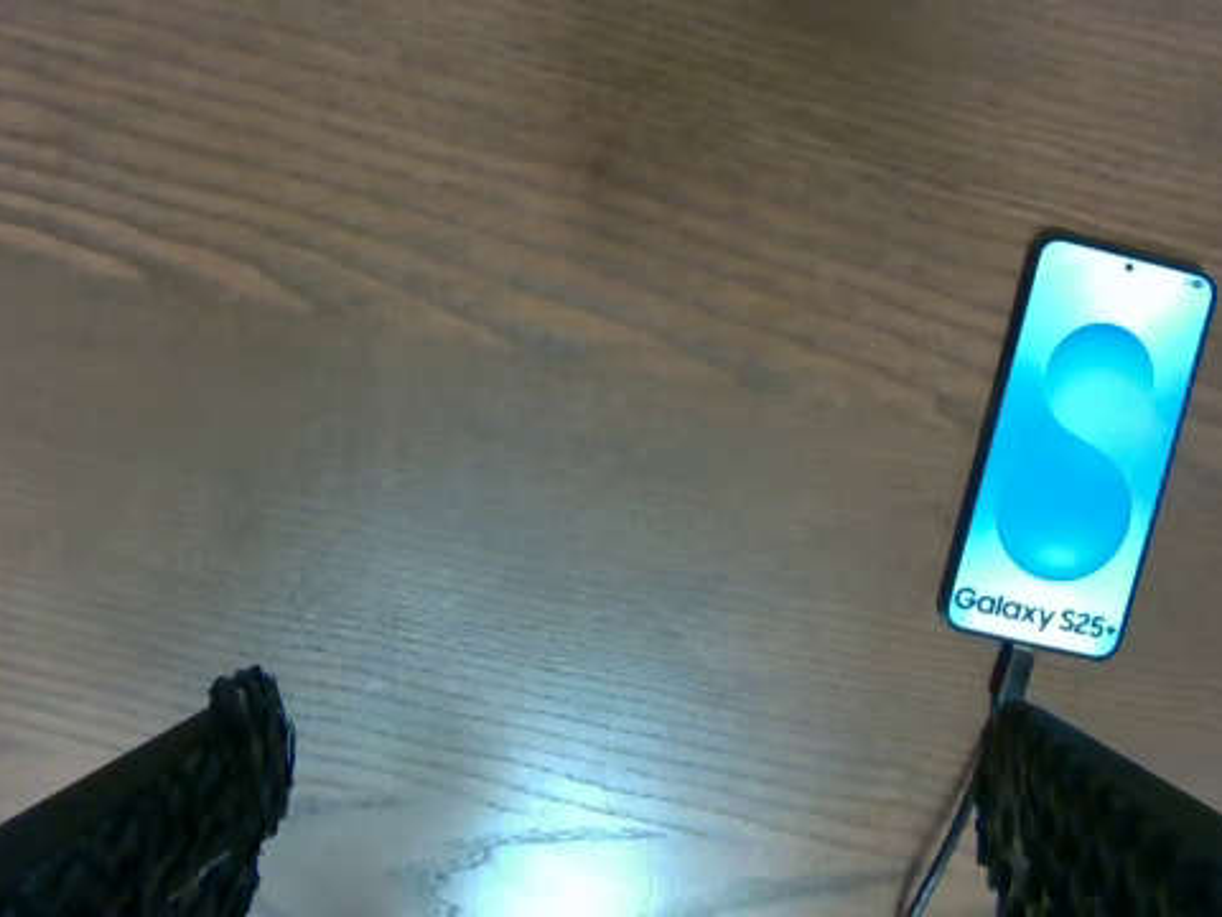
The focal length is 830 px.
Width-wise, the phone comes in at 8 cm.
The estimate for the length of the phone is 16 cm.
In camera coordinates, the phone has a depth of 32 cm.
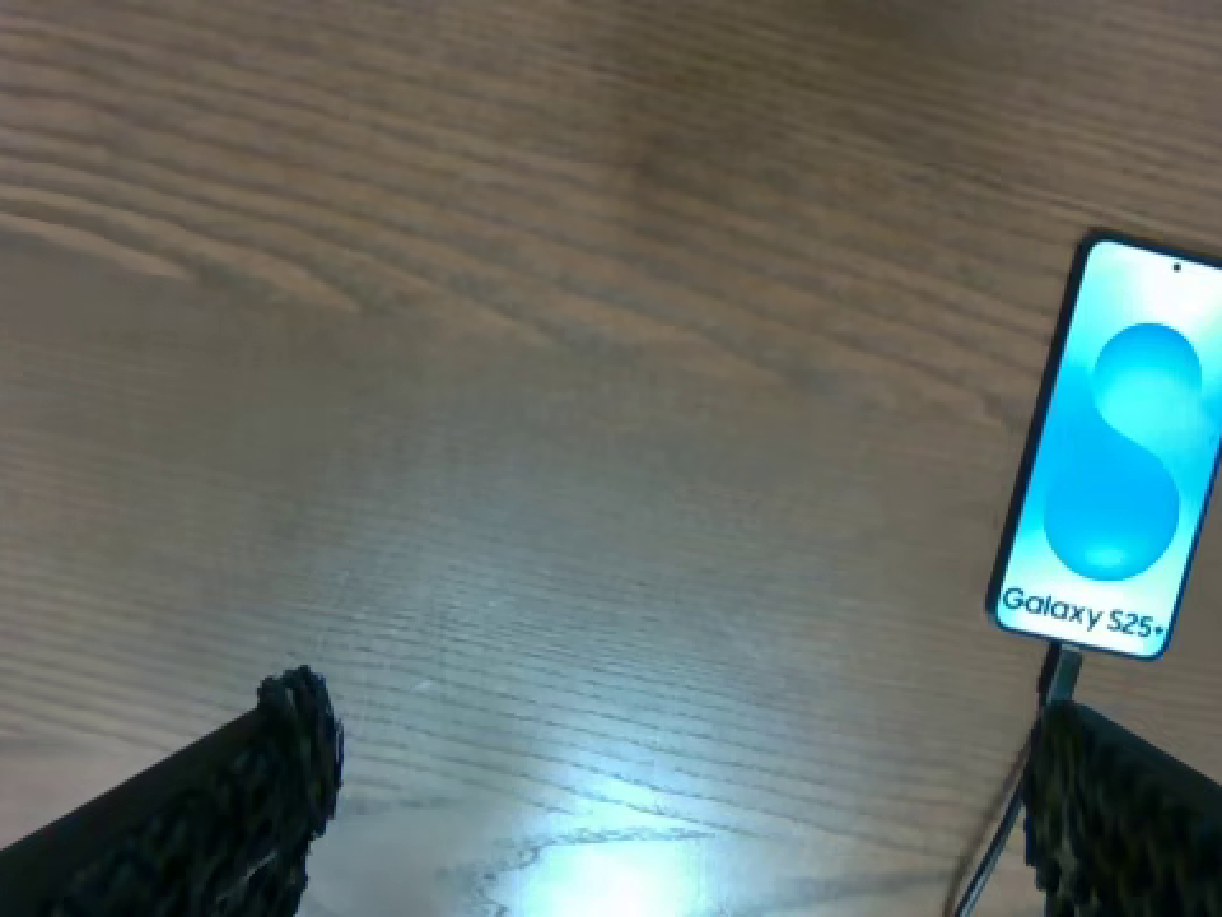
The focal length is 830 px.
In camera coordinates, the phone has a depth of 32 cm.
